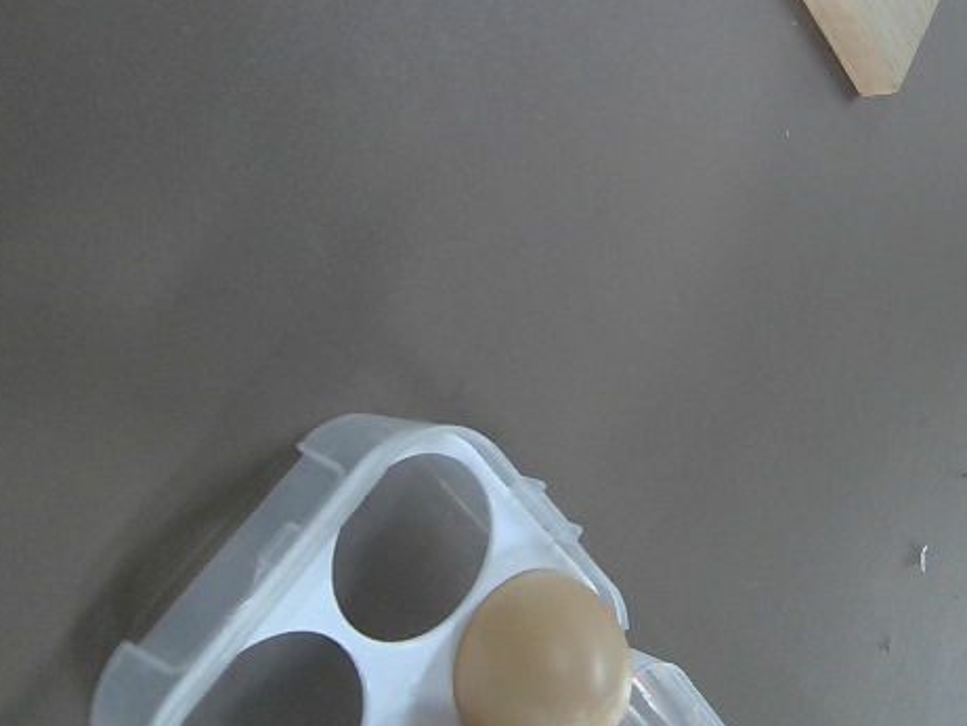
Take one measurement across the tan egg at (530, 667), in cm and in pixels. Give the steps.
True span ≈ 4.1 cm
Edge pixels: (455, 699), (622, 630)
Span in pixels = sqrt((622 - 455)^2 + (699 - 630)^2) = 181 px
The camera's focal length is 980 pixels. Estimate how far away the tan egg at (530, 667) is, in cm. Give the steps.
Distance from the camera = focal length * true span / span in pixels = 980 * 4.1 / 181 = 22.2 cm
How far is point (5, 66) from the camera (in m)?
0.182
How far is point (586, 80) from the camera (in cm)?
28.5
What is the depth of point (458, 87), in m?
0.254
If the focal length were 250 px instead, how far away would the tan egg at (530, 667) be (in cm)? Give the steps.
Distance from the camera = focal length * true span / span in pixels = 250 * 4.1 / 181 = 5.7 cm
